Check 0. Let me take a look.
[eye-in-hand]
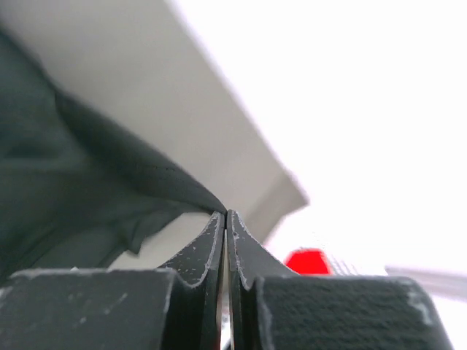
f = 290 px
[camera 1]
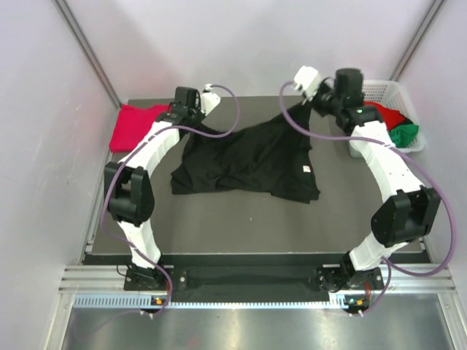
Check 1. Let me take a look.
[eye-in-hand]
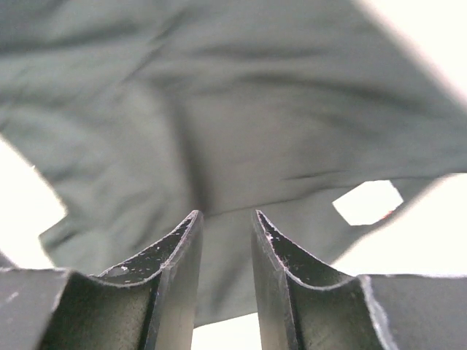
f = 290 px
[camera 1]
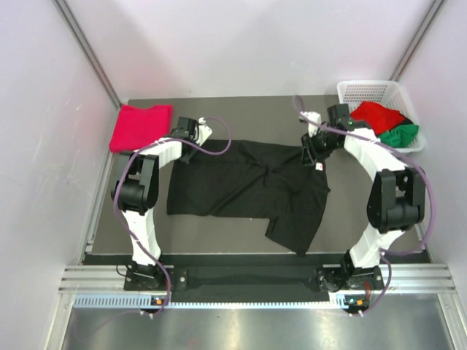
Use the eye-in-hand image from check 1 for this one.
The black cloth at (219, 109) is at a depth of 22.9 centimeters.
